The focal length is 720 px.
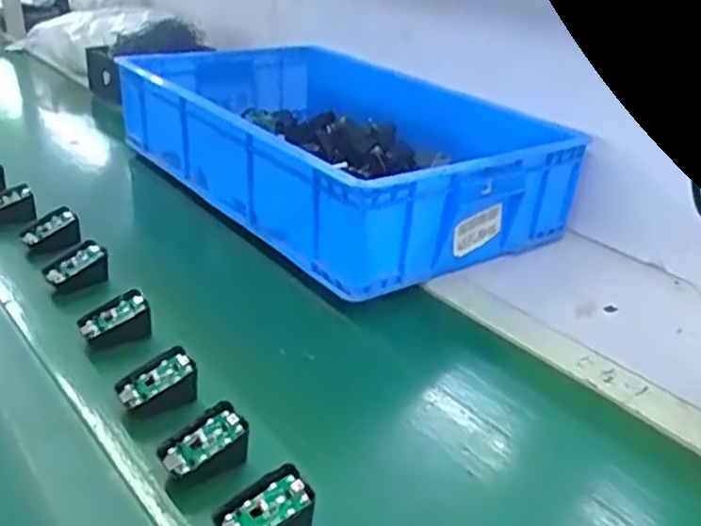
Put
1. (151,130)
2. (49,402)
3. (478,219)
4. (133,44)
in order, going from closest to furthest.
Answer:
1. (49,402)
2. (478,219)
3. (151,130)
4. (133,44)

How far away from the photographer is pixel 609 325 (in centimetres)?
80.5

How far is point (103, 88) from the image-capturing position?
153.6 centimetres

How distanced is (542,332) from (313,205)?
29.1 centimetres

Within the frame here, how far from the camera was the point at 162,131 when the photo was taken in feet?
3.659

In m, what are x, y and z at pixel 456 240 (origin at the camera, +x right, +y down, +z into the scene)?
(0.130, -0.027, 0.875)

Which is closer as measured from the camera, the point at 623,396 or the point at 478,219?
the point at 623,396

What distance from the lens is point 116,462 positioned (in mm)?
583

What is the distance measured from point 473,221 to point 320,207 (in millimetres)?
200

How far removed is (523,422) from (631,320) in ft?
0.795

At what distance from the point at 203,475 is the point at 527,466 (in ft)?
0.876

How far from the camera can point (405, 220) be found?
0.783 metres

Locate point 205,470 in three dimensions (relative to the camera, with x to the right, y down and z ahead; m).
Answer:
(-0.112, 0.161, 0.554)

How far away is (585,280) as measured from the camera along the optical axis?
0.887 meters

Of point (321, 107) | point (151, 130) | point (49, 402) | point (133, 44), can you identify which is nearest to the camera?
point (49, 402)

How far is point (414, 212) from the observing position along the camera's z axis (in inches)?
30.94

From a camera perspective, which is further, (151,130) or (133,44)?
(133,44)

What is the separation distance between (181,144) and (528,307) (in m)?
0.584

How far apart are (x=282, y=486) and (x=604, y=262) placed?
59.3 cm

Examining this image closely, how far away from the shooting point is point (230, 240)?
120.7 centimetres

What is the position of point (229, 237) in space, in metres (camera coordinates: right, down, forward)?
(-0.206, -0.044, 1.217)

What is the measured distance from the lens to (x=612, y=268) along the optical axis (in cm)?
92.2

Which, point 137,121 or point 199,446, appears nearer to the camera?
point 199,446
